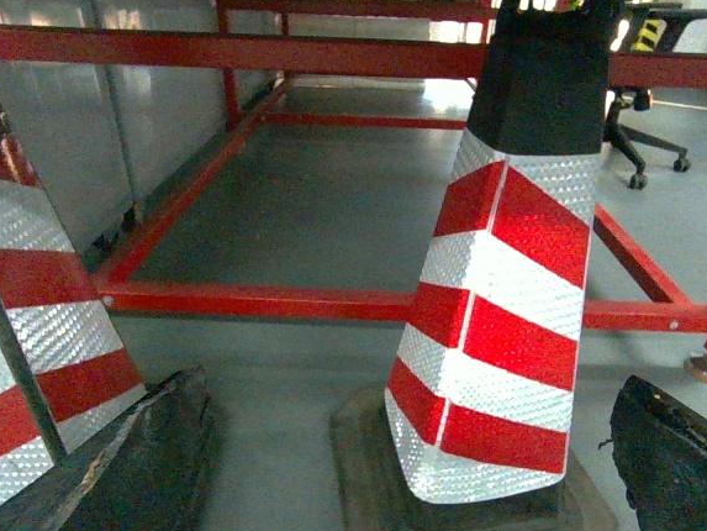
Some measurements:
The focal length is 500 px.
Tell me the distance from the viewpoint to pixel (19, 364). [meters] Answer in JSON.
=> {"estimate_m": 0.433}
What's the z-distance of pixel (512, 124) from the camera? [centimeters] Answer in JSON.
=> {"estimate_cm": 43.1}
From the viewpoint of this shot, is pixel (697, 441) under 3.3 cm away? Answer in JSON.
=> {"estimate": false}
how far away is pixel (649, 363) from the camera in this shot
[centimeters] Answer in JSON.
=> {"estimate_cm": 96.6}
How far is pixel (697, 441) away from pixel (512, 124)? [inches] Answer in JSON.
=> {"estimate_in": 15.5}
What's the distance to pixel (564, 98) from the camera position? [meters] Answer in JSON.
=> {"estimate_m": 0.428}
